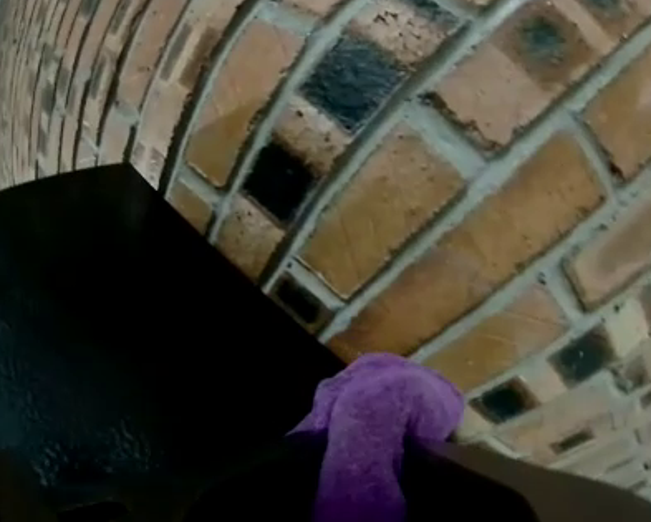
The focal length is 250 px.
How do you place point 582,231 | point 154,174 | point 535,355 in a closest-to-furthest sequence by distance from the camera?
1. point 582,231
2. point 535,355
3. point 154,174

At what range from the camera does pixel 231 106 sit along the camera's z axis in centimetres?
15.6

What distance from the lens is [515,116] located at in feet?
0.330

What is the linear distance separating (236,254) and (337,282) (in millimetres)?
85

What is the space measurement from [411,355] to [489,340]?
0.058m

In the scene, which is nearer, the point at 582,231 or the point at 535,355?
the point at 582,231

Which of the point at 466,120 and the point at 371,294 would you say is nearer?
the point at 466,120

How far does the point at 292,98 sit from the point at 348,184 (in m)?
0.062

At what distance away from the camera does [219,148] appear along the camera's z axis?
6.68 inches

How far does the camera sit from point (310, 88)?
5.34 inches

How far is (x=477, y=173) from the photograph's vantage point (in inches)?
4.63

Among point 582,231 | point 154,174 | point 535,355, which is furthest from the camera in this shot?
point 154,174

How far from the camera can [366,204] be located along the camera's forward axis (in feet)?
0.481

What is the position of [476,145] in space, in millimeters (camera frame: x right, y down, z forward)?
(76, -64, 114)

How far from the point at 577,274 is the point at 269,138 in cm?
20.8

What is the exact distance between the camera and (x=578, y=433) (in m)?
0.128

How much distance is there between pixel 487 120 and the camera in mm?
107

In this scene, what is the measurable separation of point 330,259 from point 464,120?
113mm

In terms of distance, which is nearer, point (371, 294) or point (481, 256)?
point (481, 256)

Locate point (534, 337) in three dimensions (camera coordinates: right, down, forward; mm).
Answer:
(141, 47, 128)

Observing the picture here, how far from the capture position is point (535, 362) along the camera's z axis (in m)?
0.132

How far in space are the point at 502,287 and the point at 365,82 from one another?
142 mm

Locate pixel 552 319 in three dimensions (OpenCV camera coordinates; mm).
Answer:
(147, 32, 120)
